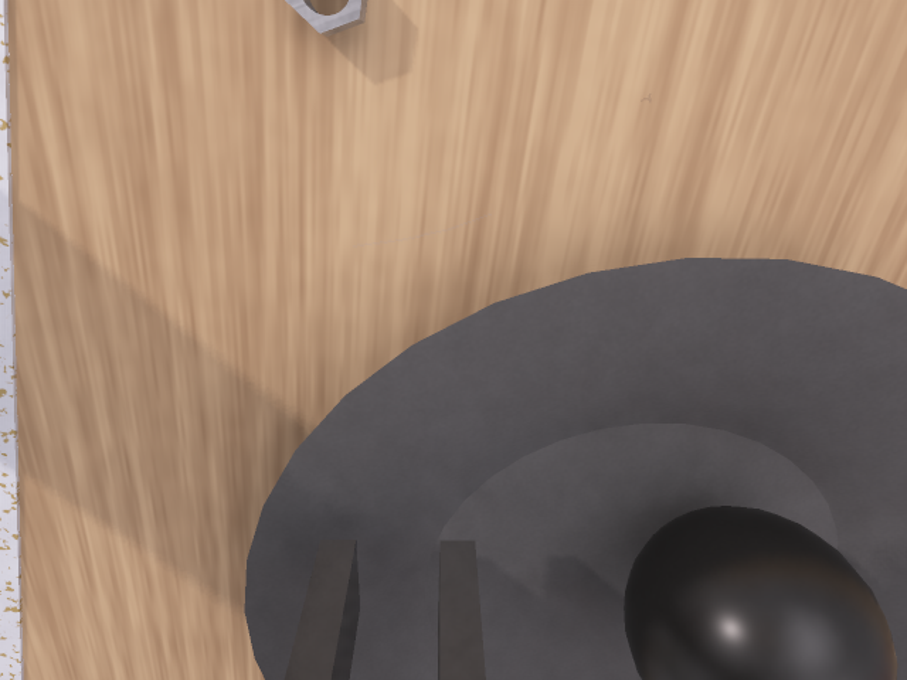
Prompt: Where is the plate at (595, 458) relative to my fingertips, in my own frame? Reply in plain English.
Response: About 4 centimeters to the right, 1 centimeter up and 2 centimeters forward.

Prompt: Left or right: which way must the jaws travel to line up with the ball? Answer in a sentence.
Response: That's right.

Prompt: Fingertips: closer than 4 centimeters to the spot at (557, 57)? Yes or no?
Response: No

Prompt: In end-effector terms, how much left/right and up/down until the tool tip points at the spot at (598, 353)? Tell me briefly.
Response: Just 3 centimeters to the right and 4 centimeters up.

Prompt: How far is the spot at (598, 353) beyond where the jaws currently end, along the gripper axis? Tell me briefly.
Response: Around 1 centimeter to go.

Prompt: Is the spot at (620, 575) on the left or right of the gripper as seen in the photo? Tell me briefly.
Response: right

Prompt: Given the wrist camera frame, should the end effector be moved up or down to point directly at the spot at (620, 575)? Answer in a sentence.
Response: Nudge it down.

